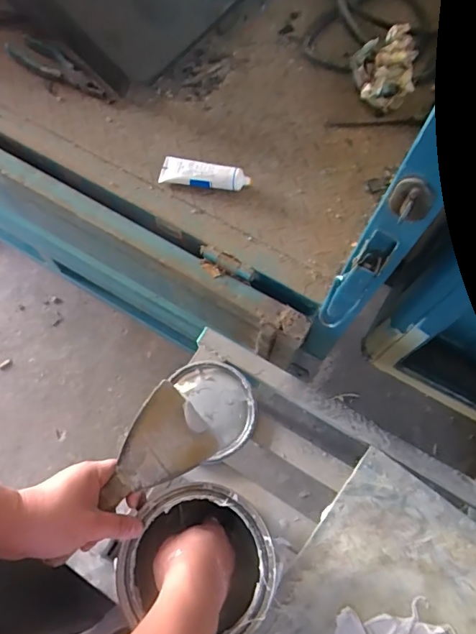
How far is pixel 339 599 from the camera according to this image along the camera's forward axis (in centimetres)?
54.7

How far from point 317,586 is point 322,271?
43.4 cm

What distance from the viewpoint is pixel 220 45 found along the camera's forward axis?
0.904 m

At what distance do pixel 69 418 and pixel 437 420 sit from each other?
111.0 cm

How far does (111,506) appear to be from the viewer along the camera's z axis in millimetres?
445

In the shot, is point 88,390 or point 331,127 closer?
point 331,127

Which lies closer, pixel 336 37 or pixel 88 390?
pixel 336 37

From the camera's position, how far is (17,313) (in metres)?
1.458

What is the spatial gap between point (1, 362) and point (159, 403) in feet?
3.737

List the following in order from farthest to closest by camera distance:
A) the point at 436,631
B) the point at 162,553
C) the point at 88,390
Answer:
the point at 88,390, the point at 436,631, the point at 162,553

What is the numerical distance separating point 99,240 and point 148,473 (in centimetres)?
48.9

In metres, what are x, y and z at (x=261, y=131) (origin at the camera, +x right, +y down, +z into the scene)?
(0.043, -0.342, 0.816)

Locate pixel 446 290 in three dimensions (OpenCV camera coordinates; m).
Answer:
(0.296, -0.037, 0.629)

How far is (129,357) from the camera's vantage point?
1406mm

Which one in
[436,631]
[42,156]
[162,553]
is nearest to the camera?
[162,553]

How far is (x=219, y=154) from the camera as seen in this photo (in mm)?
780

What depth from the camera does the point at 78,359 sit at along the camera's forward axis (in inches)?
55.38

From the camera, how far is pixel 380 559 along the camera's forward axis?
1.860 feet

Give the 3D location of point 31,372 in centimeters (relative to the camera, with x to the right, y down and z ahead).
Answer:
(-64.7, 17.4, 138.8)

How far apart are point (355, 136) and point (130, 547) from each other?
74.6 centimetres

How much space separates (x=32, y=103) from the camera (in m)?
0.821

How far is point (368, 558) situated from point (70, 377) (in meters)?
1.082
